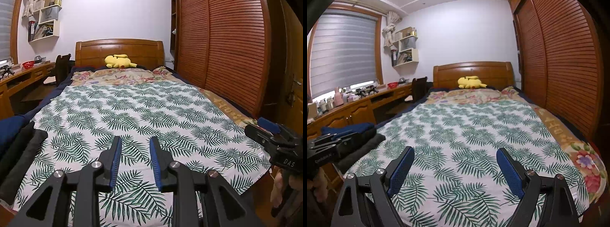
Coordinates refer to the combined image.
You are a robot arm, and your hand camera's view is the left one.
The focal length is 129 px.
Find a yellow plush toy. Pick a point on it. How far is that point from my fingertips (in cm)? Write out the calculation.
Where the fingertips would meet: pixel (135, 140), depth ≈ 13.1 cm
Yellow plush toy: pixel (119, 61), depth ≈ 176.4 cm
Forward = object depth − fingertip depth = 176.4 − 13.1 = 163.3 cm
Right of the fingertips ≈ -23.8 cm
Down from the fingertips ≈ -69.5 cm
Total distance = √(forward² + right² + down²) = √(163.3² + (-23.8)² + (-69.5)²) = 179.1 cm
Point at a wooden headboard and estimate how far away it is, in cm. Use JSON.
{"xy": [119, 48], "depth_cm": 189.2}
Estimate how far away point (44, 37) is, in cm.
145.0
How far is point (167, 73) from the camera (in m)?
1.736
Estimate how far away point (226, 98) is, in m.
0.837
